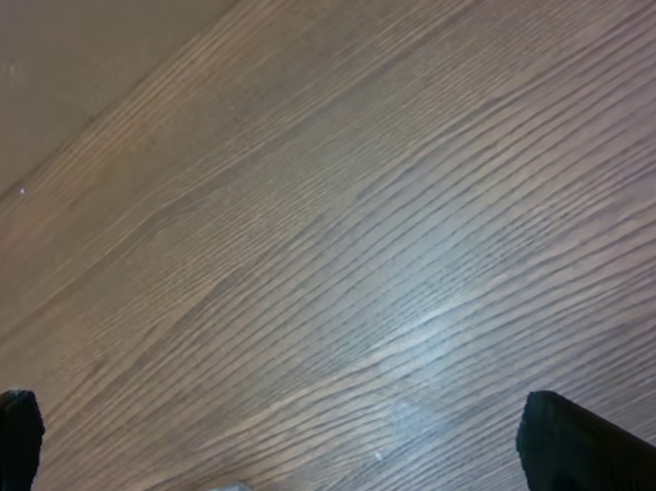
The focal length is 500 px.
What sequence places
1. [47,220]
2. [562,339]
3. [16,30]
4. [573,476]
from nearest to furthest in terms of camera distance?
1. [573,476]
2. [562,339]
3. [16,30]
4. [47,220]

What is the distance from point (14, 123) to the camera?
0.49 meters

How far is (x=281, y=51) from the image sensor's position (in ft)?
1.59

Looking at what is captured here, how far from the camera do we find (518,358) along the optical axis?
1.231 feet

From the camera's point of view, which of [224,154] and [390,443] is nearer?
[390,443]

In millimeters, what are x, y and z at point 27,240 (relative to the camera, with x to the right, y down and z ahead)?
(-345, -5, 542)

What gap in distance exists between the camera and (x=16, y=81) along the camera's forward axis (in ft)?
1.46

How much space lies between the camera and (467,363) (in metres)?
0.39

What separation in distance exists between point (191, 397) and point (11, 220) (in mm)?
319

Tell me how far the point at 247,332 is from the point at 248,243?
8.0 cm

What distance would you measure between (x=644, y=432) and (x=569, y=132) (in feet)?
0.69

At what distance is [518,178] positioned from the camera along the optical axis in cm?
39.9

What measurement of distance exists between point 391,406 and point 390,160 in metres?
0.20

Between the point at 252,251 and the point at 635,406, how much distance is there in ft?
1.00

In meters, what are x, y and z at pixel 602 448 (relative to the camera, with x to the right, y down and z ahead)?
(0.039, 0.029, 0.077)

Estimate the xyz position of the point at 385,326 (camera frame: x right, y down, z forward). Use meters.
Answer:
(0.044, 0.064, 0.407)

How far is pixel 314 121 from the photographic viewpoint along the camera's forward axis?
1.508 feet

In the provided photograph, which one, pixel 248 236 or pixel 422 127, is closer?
pixel 422 127

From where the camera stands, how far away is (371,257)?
1.380 ft

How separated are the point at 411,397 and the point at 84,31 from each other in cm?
43.1

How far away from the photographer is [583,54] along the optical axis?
40.1 cm

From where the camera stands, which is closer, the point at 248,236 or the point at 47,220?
the point at 248,236

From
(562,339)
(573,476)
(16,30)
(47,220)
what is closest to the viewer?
(573,476)
